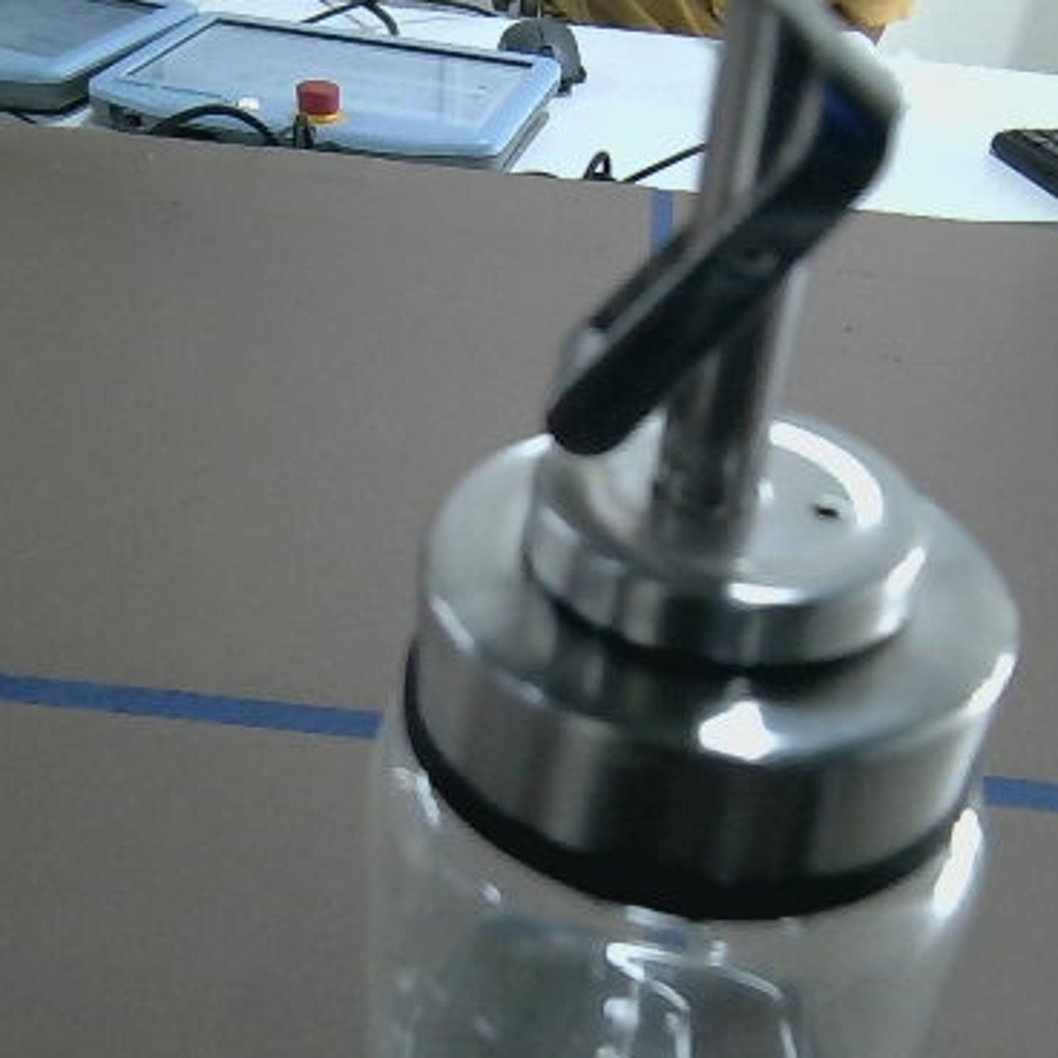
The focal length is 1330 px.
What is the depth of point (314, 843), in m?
0.306
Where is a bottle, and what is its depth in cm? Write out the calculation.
Pixel: (679, 826)
Edge pixels: (409, 658), (977, 745)
Span in pixels = √((977 − 409)² + (745 − 658)²) = 575 px
Real span ≈ 5.0 cm
Distance = focal length × real span / span in pixels = 1330 × 5.0 / 575 = 11.6 cm
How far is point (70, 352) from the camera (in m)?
0.475
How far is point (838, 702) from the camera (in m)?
0.108
